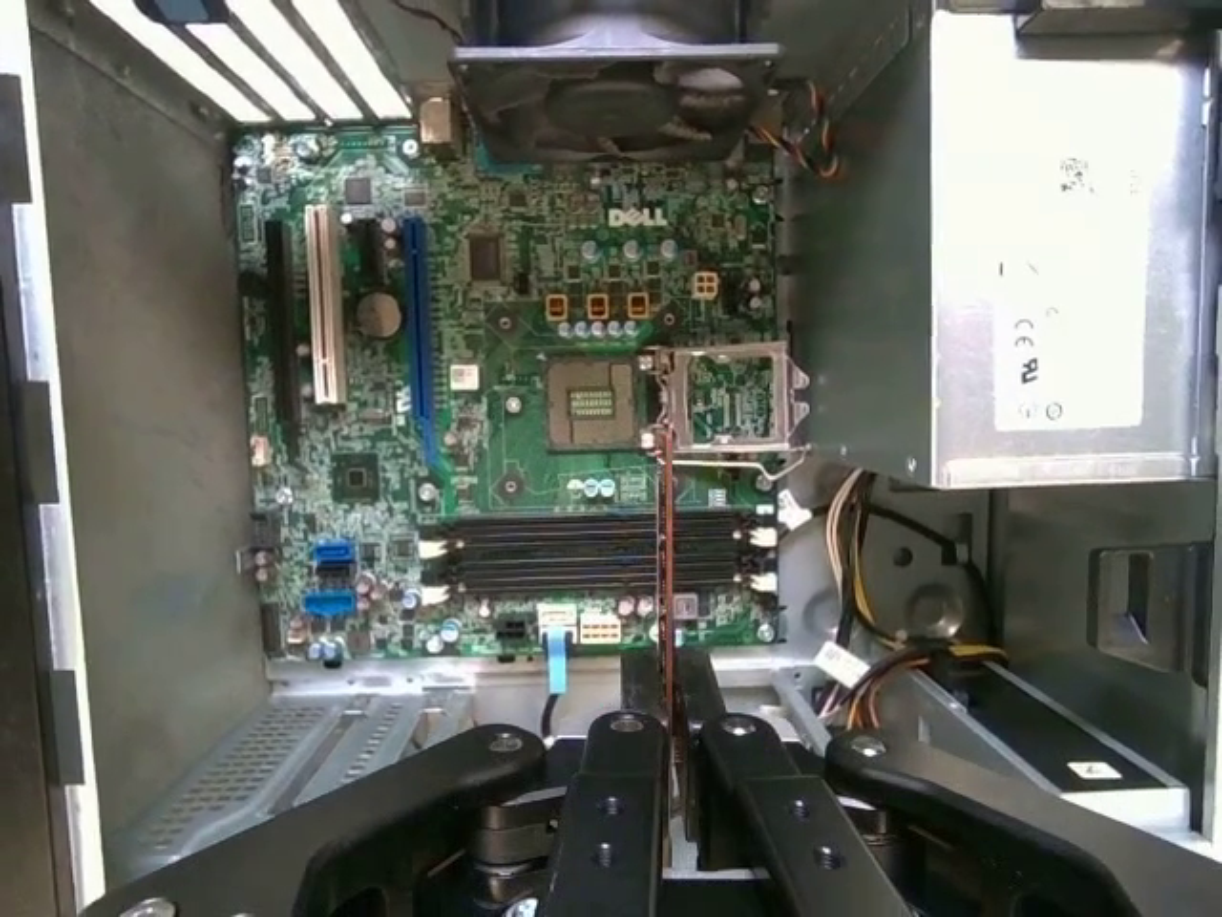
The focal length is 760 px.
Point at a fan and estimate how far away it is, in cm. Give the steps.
Location: (617, 90)
Edges: (459, 81), (770, 81)
Apparent size = 770 - 459 = 311 px
True size ≈ 8.9 cm
Distance = focal length × true size / apparent size = 760 × 8.9 / 311 = 21.7 cm
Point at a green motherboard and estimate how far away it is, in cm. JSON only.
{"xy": [485, 400], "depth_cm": 34.8}
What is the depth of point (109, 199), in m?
0.257
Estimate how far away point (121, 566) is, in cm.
25.8
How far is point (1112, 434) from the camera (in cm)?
21.2
